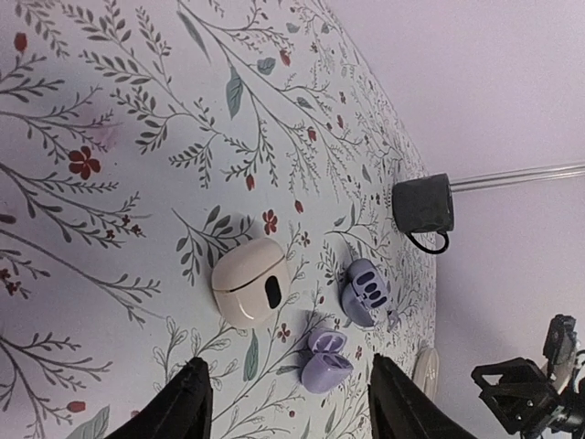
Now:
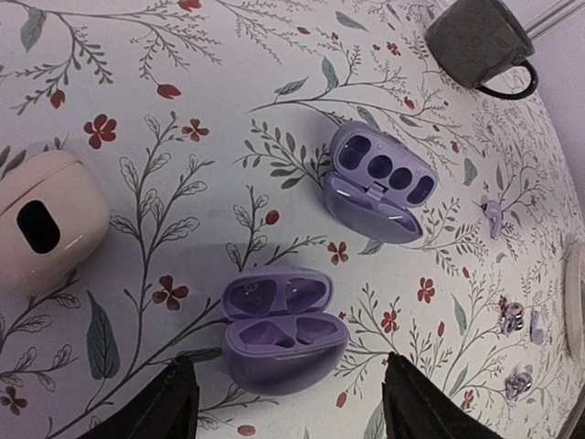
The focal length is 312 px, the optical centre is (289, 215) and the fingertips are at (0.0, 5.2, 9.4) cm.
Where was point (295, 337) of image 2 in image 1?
[339, 364]
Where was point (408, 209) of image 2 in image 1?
[368, 309]
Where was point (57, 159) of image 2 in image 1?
[276, 250]
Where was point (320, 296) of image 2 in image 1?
[338, 346]
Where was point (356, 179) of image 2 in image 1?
[357, 290]
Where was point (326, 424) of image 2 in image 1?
[316, 416]
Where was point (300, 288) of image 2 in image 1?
[335, 341]
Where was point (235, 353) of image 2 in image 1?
[326, 369]
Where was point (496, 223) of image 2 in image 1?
[393, 324]
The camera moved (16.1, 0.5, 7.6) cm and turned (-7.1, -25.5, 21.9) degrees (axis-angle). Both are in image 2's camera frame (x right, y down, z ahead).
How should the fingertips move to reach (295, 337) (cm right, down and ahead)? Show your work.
In image 1: (339, 364)
Lens distortion: noticeable, but triangulation still works here
Corrected for the turn = (339, 364) rotated by (7.1, 25.5, -21.9) degrees = (554, 285)
Parallax in x = 554 - 295 = 259 px
Pixels from centre = 554 - 289 = 265 px
Depth = (focal length × move right - pixels from centre × move ahead) / parallax = (312 × 16.1 - 265 × 7.6) / 259 = (5023.2 - 2014) / 259 = 3009.2 / 259 = 11.6 cm
Right of the camera ≈ 0.2 cm
Down from the camera ≈ 4.8 cm
From the fingertips = (right, down, depth) - fingertips = (0.2, 4.8, 11.6) - (0.0, 5.2, 9.4) = (0.2, -0.4, 2.2) cm
Between the fingers? no
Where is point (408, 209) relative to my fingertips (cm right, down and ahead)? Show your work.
In image 1: (368, 309)
Lens distortion: small
Corrected for the turn = (368, 309) rotated by (7.1, 25.5, -21.9) degrees = (573, 213)
Parallax in x = 573 - 408 = 165 px
Pixels from centre = 573 - 289 = 284 px
Depth = (focal length × move right - pixels from centre × move ahead) / parallax = (312 × 16.1 - 284 × 7.6) / 165 = (5023.2 - 2158.4) / 165 = 2864.8 / 165 = 17.4 cm
Right of the camera ≈ 6.9 cm
Down from the camera ≈ -0.3 cm
From the fingertips = (right, down, depth) - fingertips = (6.9, -0.3, 17.4) - (0.0, 5.2, 9.4) = (6.9, -5.5, 8.0) cm
Between the fingers? no
